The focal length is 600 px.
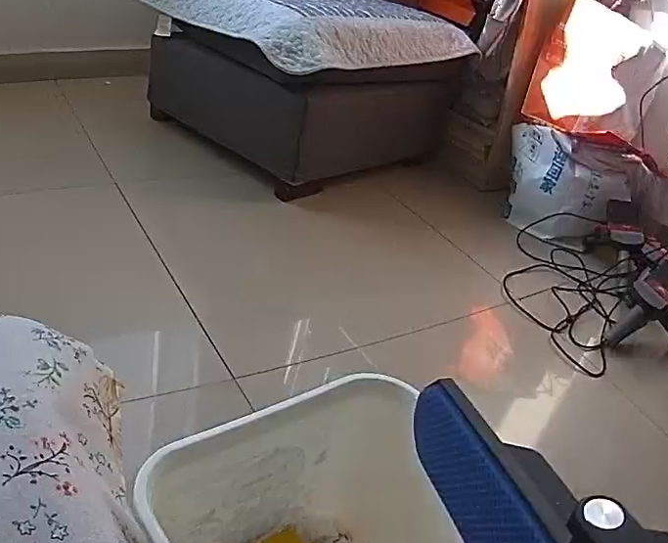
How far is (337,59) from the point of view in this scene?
109.5cm

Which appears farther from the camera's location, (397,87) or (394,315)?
(397,87)

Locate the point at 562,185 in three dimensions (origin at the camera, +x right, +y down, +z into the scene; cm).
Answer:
(51.7, -17.6, 126.8)

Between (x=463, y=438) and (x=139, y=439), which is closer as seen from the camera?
(x=463, y=438)

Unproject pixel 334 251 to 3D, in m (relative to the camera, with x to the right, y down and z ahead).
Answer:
(0.000, -0.035, 1.108)

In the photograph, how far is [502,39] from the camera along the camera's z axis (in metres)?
1.307

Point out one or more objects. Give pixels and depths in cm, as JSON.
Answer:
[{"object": "white bin", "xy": [378, 395], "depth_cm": 44.6}, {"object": "grey ottoman", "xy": [311, 70], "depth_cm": 103.2}]

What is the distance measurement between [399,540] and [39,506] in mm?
301

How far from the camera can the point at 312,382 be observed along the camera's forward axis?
2.669 feet

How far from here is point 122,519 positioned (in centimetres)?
31.3

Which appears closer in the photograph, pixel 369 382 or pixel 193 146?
pixel 369 382

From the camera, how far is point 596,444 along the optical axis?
2.664 ft

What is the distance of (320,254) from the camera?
42.67 inches

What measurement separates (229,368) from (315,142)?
1.827ft

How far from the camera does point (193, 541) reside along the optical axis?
1.357 feet

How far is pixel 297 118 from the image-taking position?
1.130 m

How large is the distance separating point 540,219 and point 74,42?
142.2 centimetres

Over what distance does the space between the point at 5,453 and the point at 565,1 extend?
57.05 inches
